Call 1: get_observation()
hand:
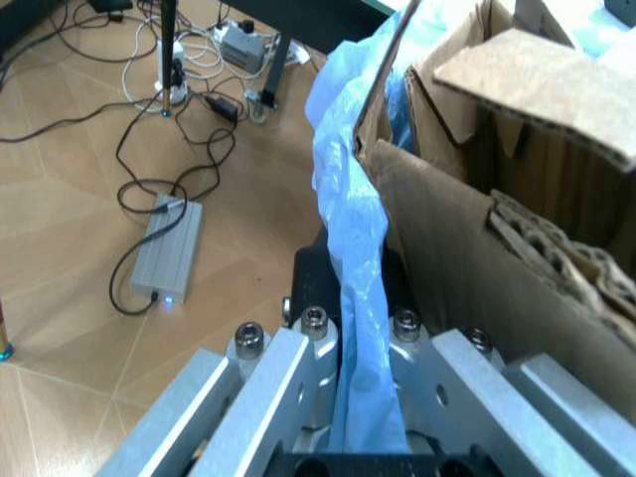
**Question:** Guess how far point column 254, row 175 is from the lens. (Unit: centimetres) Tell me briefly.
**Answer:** About 119.1 cm from the camera.

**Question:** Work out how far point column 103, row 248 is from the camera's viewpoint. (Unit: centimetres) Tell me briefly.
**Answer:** 86.1 cm from the camera.

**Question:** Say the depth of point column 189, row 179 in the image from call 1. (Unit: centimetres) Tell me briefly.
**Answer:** Depth: 107.3 cm.

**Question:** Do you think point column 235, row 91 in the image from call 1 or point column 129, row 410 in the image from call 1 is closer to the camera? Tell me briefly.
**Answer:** Point column 129, row 410 in the image from call 1 is closer.

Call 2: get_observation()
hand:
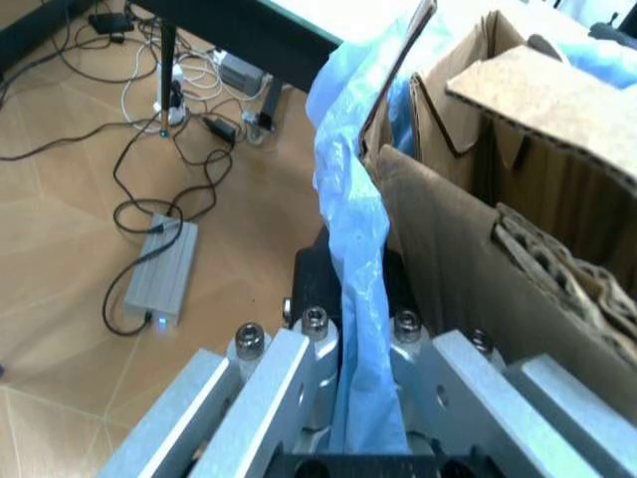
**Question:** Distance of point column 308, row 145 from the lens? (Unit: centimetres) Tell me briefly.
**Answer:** Its depth is about 148.9 cm.

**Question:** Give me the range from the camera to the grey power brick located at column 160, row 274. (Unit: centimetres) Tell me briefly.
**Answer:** That's 86.9 cm.

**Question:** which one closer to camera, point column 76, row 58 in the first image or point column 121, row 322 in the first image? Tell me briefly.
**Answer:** Looks like point column 121, row 322 in the first image.

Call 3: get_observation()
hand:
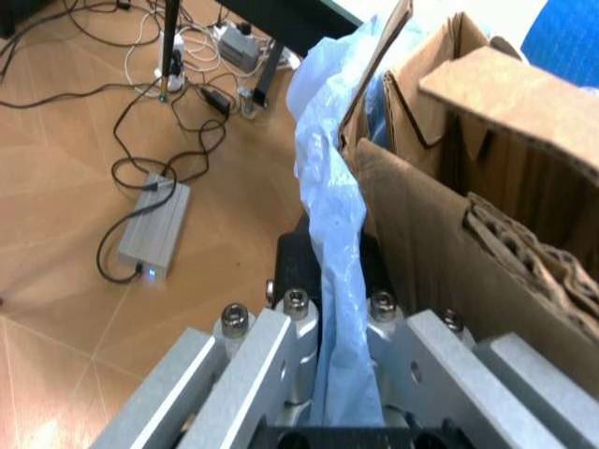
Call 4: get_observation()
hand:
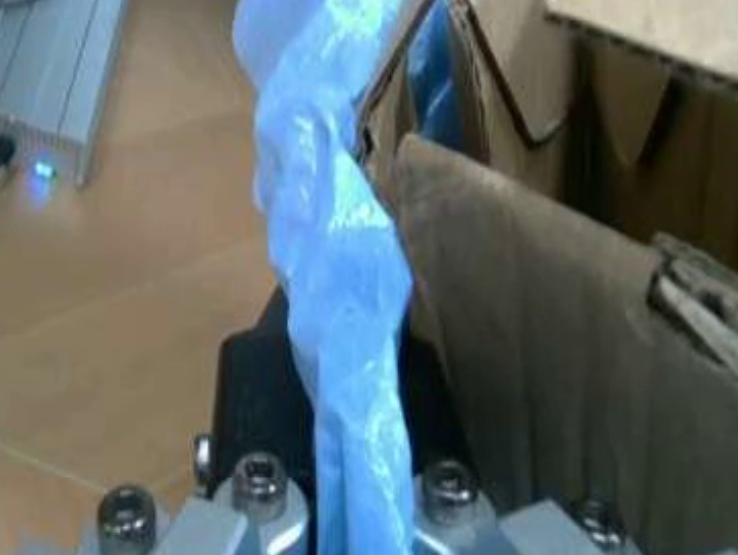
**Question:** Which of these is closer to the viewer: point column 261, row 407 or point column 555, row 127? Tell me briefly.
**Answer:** Point column 261, row 407 is nearer.

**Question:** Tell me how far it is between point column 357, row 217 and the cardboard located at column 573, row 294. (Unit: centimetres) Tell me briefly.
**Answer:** Close to 3.7 cm.

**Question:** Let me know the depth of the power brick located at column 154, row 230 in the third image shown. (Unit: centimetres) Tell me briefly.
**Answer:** Looks like 87.0 cm.

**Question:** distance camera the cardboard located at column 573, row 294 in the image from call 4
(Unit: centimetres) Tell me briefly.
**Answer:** Roughly 11.2 cm.

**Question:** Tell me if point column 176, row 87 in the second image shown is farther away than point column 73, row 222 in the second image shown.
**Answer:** yes

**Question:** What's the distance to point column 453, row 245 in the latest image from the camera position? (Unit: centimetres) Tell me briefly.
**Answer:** About 12.2 cm from the camera.

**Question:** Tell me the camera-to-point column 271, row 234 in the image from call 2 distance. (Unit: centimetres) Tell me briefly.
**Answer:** Somewhere near 114.6 cm.

